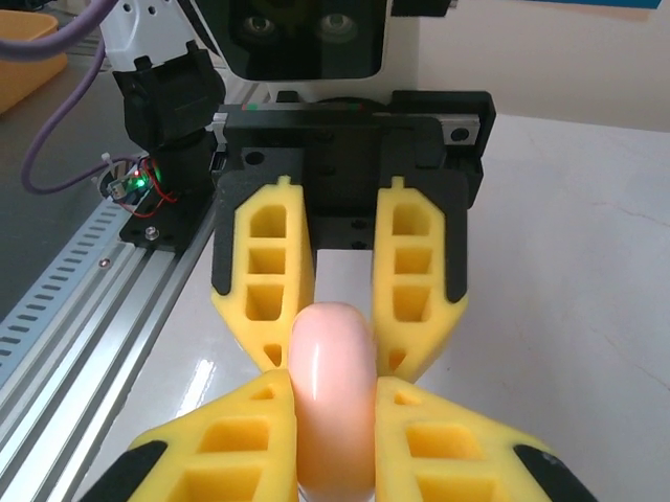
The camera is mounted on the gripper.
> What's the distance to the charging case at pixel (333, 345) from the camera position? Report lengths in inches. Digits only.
3.4
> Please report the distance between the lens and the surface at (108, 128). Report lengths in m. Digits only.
0.552
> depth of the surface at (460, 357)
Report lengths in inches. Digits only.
13.0
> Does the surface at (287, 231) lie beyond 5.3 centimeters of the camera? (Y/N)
Y
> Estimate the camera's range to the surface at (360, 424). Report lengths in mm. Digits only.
82
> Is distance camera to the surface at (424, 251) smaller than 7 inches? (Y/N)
Y
